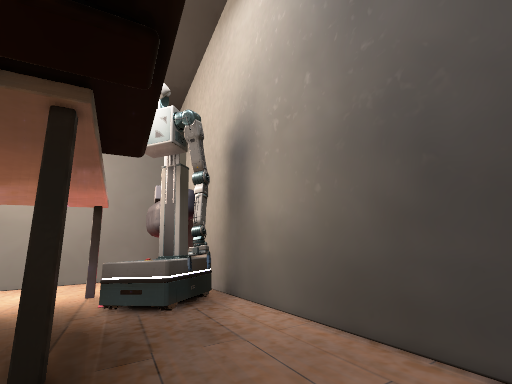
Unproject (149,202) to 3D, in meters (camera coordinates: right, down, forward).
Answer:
(-1.509, 0.149, 3.568)

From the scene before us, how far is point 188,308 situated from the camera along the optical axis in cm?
135.2

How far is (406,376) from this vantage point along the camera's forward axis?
21.54 inches

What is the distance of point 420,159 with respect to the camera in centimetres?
66.6

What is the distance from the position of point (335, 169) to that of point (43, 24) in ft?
2.813

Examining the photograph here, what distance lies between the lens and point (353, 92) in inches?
34.64

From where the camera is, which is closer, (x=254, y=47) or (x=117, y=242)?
(x=254, y=47)

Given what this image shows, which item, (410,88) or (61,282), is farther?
(61,282)

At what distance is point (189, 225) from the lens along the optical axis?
2.815 m

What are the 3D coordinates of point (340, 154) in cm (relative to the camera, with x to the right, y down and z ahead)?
(30.7, -13.6, 91.4)

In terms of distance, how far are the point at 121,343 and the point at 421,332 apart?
0.912 metres

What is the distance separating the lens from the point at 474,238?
0.554 m

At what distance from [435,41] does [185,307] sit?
151.8 cm

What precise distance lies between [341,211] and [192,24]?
2.606 meters

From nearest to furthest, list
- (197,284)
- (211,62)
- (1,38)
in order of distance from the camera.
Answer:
1. (1,38)
2. (197,284)
3. (211,62)

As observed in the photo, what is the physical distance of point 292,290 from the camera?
3.634ft

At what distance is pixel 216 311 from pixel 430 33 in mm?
1340

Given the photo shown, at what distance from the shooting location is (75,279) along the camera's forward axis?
9.794ft

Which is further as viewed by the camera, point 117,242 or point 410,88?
point 117,242

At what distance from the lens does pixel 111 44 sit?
20.00 inches

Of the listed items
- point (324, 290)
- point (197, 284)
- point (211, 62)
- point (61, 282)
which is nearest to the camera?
point (324, 290)

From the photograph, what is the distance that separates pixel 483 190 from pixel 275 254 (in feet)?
2.832

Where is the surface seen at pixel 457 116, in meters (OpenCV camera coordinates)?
(0.478, -0.179, 0.598)
